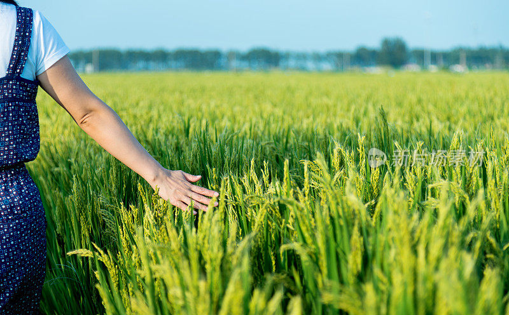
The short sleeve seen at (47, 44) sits 1.7 metres from the camera.
